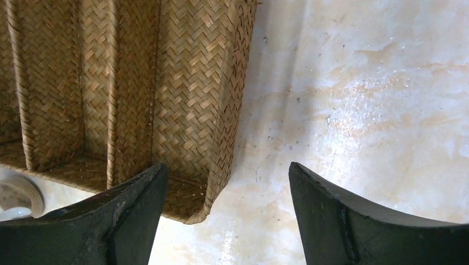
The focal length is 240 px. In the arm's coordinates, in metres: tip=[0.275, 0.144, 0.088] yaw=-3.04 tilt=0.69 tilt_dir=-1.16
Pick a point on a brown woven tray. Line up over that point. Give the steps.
Brown woven tray: at (123, 103)
Spot straight below the gripper: (249, 139)
Gap right in the picture ≈ -0.092 m
Gap up in the picture ≈ 0.035 m
Picture right, in the arm's axes = (cos(yaw), sin(yaw)) = (cos(-3.04), sin(-3.04)) = (-0.995, -0.101)
Picture up, in the arm's axes = (-sin(yaw), cos(yaw)) = (0.101, -0.995)
Move = gap right * picture right + gap up * picture up = -0.092 * (-0.995, -0.101) + 0.035 * (0.101, -0.995) = (0.095, -0.026) m
New position = tip + move = (0.275, 0.144) + (0.095, -0.026) = (0.370, 0.118) m
Distance to move = sqrt(0.095^2 + (-0.026)^2) = 0.098 m
Lined up to begin with (within 0.02 m)? 0.098 >= 0.02, so no
